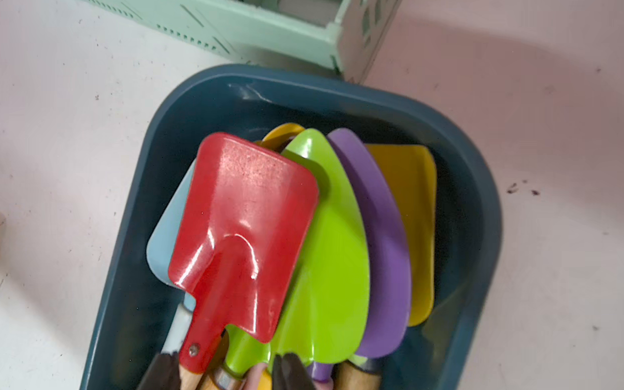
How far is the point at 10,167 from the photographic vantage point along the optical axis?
27.0 centimetres

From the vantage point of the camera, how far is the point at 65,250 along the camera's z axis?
0.836 ft

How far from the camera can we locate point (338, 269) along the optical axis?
160 mm

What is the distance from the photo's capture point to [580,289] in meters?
0.20

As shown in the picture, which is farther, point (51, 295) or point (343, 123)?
point (51, 295)

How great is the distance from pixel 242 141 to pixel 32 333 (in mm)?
279

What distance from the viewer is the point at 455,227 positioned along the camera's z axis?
0.17 meters

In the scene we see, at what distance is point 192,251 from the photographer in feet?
0.59

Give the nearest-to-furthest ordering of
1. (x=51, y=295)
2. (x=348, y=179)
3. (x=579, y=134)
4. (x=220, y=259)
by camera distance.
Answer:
(x=348, y=179) → (x=220, y=259) → (x=579, y=134) → (x=51, y=295)

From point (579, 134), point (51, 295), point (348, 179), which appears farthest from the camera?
point (51, 295)

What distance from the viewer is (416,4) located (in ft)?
0.69

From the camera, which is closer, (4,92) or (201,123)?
(201,123)

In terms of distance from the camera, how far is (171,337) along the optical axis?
7.45 inches

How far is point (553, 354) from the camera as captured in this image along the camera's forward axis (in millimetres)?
198

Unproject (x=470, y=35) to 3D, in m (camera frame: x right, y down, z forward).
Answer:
(0.083, -0.082, 0.206)

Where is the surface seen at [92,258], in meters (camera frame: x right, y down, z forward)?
(-0.183, 0.050, 0.250)

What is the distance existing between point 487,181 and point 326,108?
7.1cm

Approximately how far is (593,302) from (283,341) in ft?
0.48

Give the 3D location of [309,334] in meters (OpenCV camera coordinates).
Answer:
(-0.003, 0.064, 0.171)

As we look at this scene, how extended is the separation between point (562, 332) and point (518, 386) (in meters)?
0.03

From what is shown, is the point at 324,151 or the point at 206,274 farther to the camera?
the point at 206,274

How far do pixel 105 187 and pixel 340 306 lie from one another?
208mm

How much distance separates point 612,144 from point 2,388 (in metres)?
0.48
